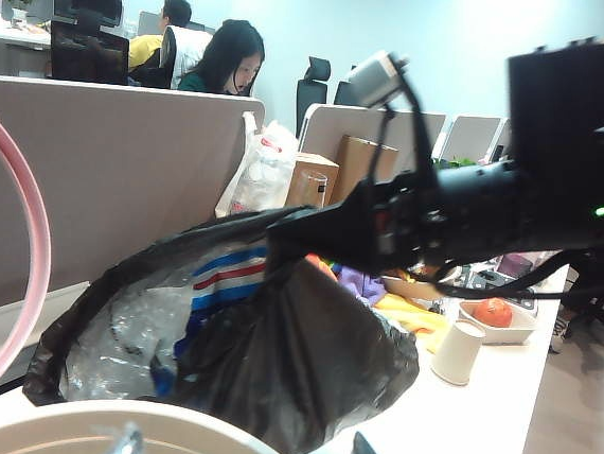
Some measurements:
The length of the paper cup near (458, 353) is what, in centimetres? Round it. Reply in plain English. It's about 11 cm long.
Checking: how far is the bowl near (508, 334) from my camera right now, in centimetres? Round it. Reply in plain English. That's 103 cm.
Please give distance of the grey partition near (125, 180) from the paper cup near (458, 353). Give it in centimetres. Round it. Reply in plain English. Roughly 63 cm.
Camera distance of the grey partition near (125, 180), in centimetres? Round it. Reply in plain English. Maybe 77 cm.
